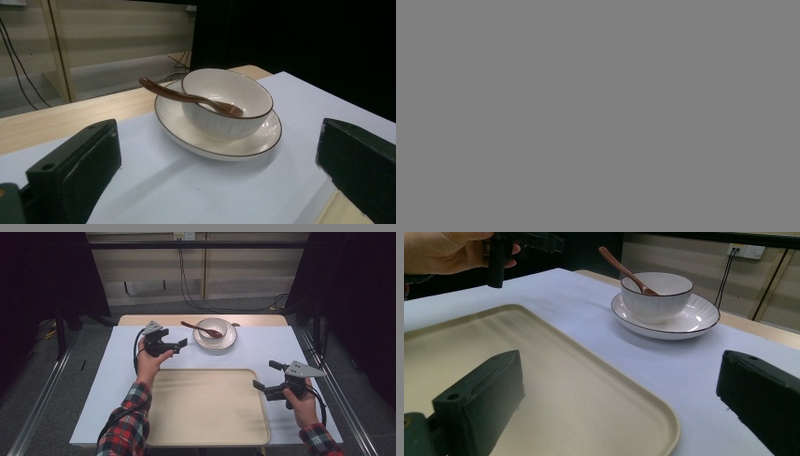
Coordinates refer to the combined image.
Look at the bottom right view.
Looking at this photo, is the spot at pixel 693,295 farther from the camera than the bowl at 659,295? yep
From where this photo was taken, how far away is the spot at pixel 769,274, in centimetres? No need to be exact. 115 cm from the camera.
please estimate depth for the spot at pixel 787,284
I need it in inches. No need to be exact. About 44 in from the camera.
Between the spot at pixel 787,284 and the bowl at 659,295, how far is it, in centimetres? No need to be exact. approx 130 cm
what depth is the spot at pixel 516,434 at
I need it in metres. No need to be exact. It's 0.19 m away.
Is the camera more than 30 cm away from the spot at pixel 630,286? yep
